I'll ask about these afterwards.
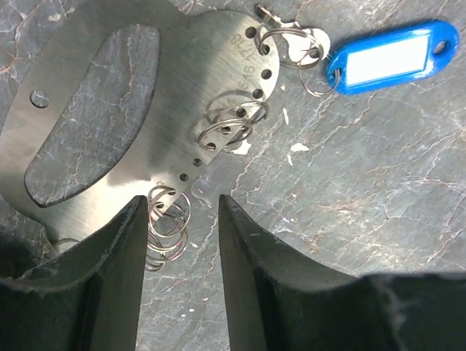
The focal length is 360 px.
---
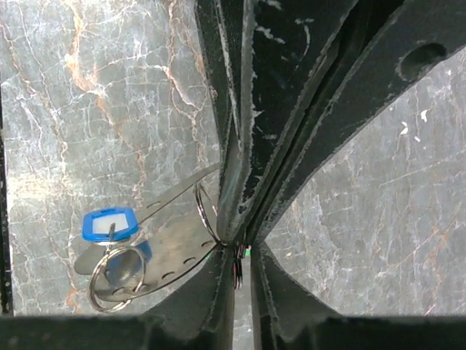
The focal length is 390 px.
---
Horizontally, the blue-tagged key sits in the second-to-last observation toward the right.
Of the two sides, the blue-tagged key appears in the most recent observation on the left.
